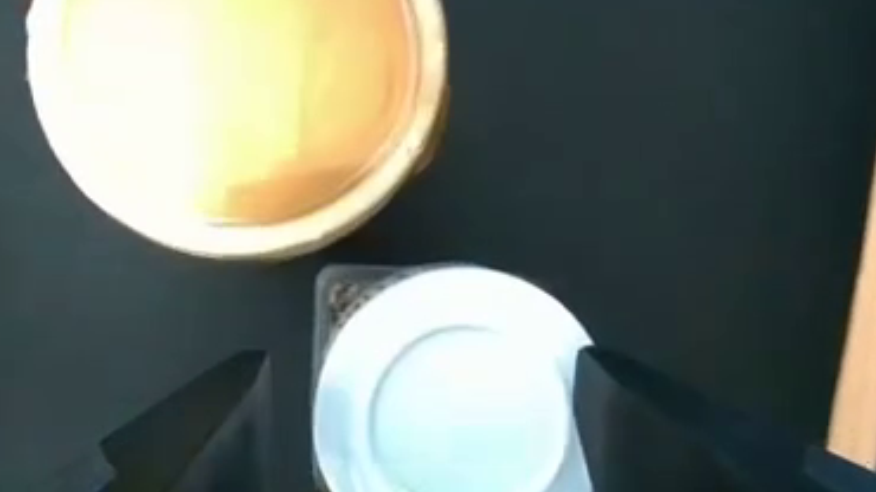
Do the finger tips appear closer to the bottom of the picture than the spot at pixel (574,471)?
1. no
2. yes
1
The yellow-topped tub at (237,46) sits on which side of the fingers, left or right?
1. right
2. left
2
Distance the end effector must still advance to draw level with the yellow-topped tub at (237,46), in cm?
1.6 centimetres
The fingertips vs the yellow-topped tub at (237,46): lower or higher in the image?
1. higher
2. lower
2
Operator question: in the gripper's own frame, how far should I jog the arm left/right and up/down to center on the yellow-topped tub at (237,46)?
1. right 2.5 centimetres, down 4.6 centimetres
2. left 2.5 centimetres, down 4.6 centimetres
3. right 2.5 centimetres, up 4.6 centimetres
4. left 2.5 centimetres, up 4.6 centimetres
4
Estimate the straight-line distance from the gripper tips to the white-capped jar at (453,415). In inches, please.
0.3 inches
